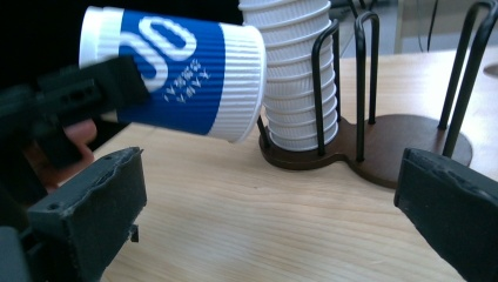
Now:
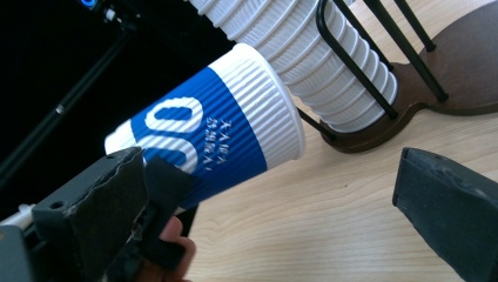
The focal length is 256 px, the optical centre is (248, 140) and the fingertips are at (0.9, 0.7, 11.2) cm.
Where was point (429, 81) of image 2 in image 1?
[359, 143]
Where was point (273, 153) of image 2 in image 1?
[222, 123]
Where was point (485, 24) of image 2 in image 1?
[410, 127]
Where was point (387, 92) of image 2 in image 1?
[327, 133]
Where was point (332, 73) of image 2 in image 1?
[300, 92]
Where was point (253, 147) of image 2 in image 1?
[212, 107]
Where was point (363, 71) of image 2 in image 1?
[322, 105]
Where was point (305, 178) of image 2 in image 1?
[226, 166]
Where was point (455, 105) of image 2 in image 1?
[364, 168]
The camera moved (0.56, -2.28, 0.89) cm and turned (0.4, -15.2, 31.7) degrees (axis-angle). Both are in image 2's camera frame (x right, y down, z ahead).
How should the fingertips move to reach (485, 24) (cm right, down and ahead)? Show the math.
Match in image 1: (410, 127)
Lens distortion: small
Without the rotation = (410, 127) rotated by (-0.4, 15.2, -31.7) degrees = (481, 2)
Shift in y = 2 - 24 = -22 px
Pixels from centre = 2 - 140 = -138 px
Depth = (focal length * move down - pixels from centre * move ahead) / shift = (256 * (-2.28) - (-138) * 0.89) / (-22) = (-583.68 - (-122.82)) / (-22) = -460.86 / (-22) = 20.9 cm
Right of the camera ≈ 19.5 cm
Down from the camera ≈ -9.6 cm
From the fingertips = (right, down, depth) - fingertips = (19.5, -9.6, 20.9) - (0.9, 0.7, 11.2) = (18.6, -10.3, 9.7) cm
Between the fingers? no
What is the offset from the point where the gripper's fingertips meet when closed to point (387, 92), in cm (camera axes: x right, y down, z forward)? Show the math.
Match in image 1: (327, 133)
Lens distortion: small
Without the rotation = (327, 133) rotated by (-0.4, 15.2, -31.7) degrees = (388, 69)
Shift in y = 69 - 92 = -23 px
Pixels from centre = 69 - 140 = -71 px
Depth = (focal length * move down - pixels from centre * move ahead) / shift = (256 * (-2.28) - (-71) * 0.89) / (-23) = (-583.68 - (-63.19)) / (-23) = -520.49 / (-23) = 22.6 cm
Right of the camera = (x - centre x) * depth / focal length = (387 - 248) * 22.6 / 256 = 12.3 cm
Down from the camera = (y - centre y) * depth / focal length = (92 - 140) * 22.6 / 256 = -4.2 cm
From the fingertips = (right, down, depth) - fingertips = (12.3, -4.2, 22.6) - (0.9, 0.7, 11.2) = (11.4, -4.9, 11.4) cm
Between the fingers? no
